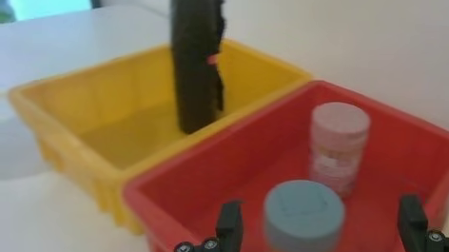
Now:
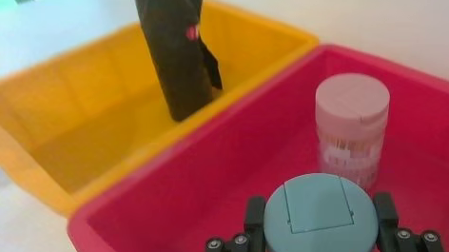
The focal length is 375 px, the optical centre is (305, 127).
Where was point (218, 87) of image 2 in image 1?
[220, 110]
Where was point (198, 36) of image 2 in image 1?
[215, 63]
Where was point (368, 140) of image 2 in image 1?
[351, 152]
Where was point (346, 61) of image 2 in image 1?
[333, 94]
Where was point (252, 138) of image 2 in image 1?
[256, 147]
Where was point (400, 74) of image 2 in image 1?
[375, 107]
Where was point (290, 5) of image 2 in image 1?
[283, 48]
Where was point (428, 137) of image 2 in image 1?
[394, 158]
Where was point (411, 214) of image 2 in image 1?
[379, 216]
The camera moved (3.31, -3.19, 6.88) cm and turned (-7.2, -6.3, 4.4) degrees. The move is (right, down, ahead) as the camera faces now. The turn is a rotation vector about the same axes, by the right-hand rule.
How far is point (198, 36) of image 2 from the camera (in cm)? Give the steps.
In image 1: (215, 63)
Lens distortion: small
Corrected for the turn = (215, 63) rotated by (7.2, 6.3, -4.4) degrees = (249, 21)
Disparity in x = 249 − 198 = 51 px
Pixels from centre = 249 − 305 = -56 px
Depth = (focal length × move right − pixels from centre × move ahead) / disparity = (375 × 3.31 − (-56) × 6.88) / 51 = (1241.25 − (-385.28)) / 51 = 1626.53 / 51 = 31.9 cm
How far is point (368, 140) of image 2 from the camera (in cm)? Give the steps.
In image 1: (351, 152)
Lens distortion: small
Corrected for the turn = (351, 152) rotated by (7.2, 6.3, -4.4) degrees = (394, 100)
Disparity in y = 100 − 140 = -40 px
Pixels from centre = 100 − 127 = -27 px
Depth = (focal length × move down − pixels from centre × move ahead) / disparity = (375 × (-3.19) − (-27) × 6.88) / (-40) = (-1196.25 − (-185.76)) / (-40) = -1010.49 / (-40) = 25.3 cm
